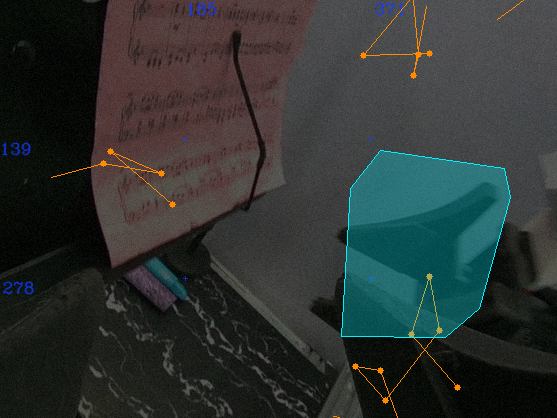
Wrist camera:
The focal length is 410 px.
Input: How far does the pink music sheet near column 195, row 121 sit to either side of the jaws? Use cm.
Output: 1.8 centimetres left
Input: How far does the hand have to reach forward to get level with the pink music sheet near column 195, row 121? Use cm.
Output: approximately 15.7 centimetres
